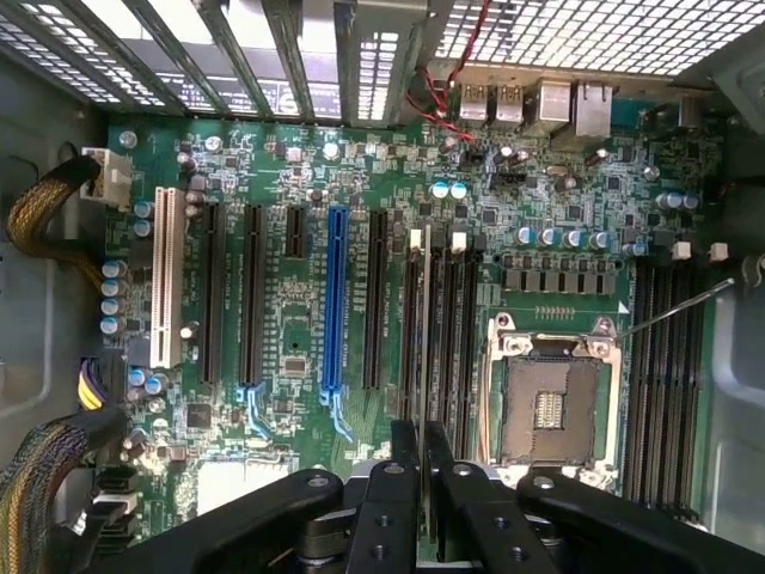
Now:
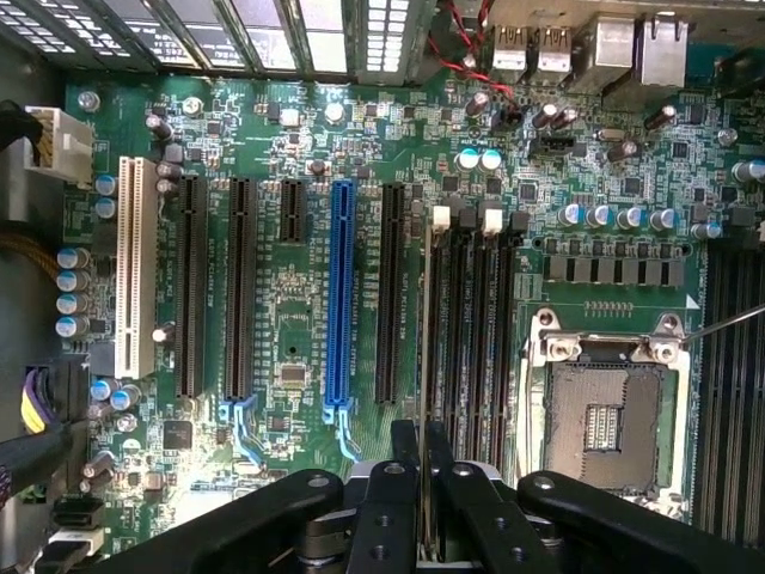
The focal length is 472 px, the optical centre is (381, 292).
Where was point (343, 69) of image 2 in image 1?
[338, 115]
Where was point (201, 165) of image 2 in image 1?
[220, 192]
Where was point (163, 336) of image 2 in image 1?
[189, 333]
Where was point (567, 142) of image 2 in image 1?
[519, 177]
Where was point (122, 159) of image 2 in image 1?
[158, 189]
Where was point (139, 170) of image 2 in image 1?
[171, 198]
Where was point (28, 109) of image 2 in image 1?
[84, 150]
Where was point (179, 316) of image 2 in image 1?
[203, 317]
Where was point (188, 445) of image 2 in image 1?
[207, 424]
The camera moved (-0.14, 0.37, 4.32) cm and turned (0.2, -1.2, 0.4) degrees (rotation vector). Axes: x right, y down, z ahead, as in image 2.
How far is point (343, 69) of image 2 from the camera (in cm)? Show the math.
Same point in image 1: (338, 115)
Lens distortion: small
With the camera's turn undone = (338, 115) rotated by (-0.2, 1.2, -0.4) degrees = (347, 117)
Shift in y = 117 - 69 = 48 px
Pixels from centre = 117 - 292 = -175 px
Depth = (focal length * move down - pixels from centre * move ahead) / shift = (472 * 0.37 - (-175) * 4.32) / 48 = (174.64 - (-756)) / 48 = 930.64 / 48 = 19.4 cm
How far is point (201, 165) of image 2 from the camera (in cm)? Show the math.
Same point in image 1: (220, 192)
Lens distortion: small
With the camera's turn undone = (220, 192) rotated by (-0.2, 1.2, -0.4) degrees = (230, 195)
Shift in y = 195 - 165 = 30 px
Pixels from centre = 195 - 292 = -97 px
Depth = (focal length * move down - pixels from centre * move ahead) / shift = (472 * 0.37 - (-97) * 4.32) / 30 = (174.64 - (-419.04)) / 30 = 593.68 / 30 = 19.8 cm
